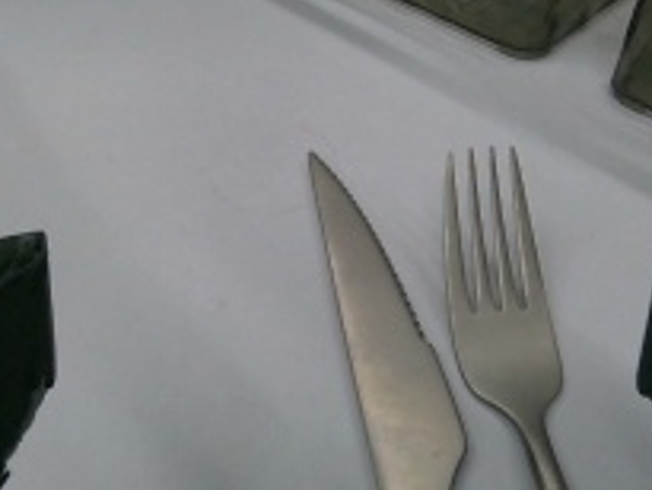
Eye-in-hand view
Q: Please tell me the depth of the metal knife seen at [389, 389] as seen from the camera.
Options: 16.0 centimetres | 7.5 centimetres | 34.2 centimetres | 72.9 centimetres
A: 16.0 centimetres
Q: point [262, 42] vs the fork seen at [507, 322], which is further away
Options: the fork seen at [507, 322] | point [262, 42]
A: point [262, 42]
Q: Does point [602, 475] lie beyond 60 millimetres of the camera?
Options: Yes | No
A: Yes
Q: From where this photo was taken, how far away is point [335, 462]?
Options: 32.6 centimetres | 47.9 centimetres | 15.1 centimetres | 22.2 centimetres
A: 15.1 centimetres
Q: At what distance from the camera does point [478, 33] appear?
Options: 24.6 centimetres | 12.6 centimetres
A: 24.6 centimetres
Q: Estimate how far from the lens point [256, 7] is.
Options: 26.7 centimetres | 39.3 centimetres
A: 26.7 centimetres
